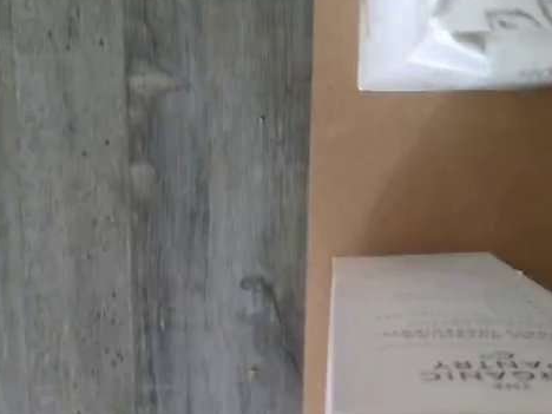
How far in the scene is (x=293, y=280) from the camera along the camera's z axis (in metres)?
0.38

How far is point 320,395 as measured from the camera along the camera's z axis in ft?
1.01

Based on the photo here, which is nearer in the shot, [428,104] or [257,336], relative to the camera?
[428,104]

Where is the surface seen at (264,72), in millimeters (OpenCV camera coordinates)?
(-6, -68, 364)

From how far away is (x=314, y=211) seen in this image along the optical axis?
30.1 cm

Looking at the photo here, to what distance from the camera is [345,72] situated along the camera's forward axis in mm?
293

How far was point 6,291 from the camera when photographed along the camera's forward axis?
379 mm

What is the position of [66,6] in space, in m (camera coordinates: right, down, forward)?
(-0.102, -0.098, 0.362)

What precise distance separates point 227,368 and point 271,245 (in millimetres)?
71

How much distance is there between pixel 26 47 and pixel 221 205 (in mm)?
123

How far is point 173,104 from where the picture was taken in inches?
14.43

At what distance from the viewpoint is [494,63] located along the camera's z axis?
0.12 metres

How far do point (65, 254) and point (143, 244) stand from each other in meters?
0.04

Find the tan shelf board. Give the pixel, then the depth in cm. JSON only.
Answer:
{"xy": [485, 177], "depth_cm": 29.3}

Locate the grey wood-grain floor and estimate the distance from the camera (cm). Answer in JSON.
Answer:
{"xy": [109, 214], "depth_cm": 37.4}

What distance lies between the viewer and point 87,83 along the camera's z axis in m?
0.37

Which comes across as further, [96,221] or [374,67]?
[96,221]

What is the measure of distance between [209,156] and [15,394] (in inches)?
6.44

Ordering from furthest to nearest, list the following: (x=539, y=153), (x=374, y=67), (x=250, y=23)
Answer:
(x=250, y=23), (x=539, y=153), (x=374, y=67)
